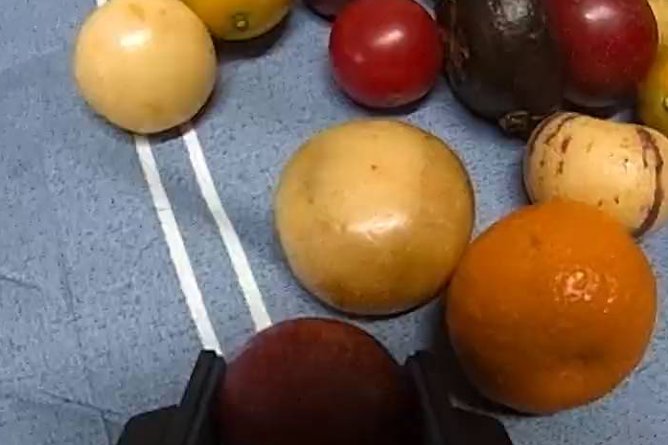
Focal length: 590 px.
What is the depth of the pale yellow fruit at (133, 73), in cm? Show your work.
Physical span ≈ 3.6 cm
Endpoints: (96, 111), (194, 13)
Span in the image = √((194 - 96)² + (111 - 13)²) = 139 px
Distance = focal length · physical span / span in the image = 590 · 3.6 / 139 = 15.3 cm
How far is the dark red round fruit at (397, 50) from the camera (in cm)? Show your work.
Physical span ≈ 3.0 cm
Endpoints: (329, 50), (442, 50)
Span in the image = 442 - 329 = 113 px
Distance = focal length · physical span / span in the image = 590 · 3.0 / 113 = 15.7 cm
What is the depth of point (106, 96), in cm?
14.1
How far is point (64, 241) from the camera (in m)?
0.142
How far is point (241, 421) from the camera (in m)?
0.101
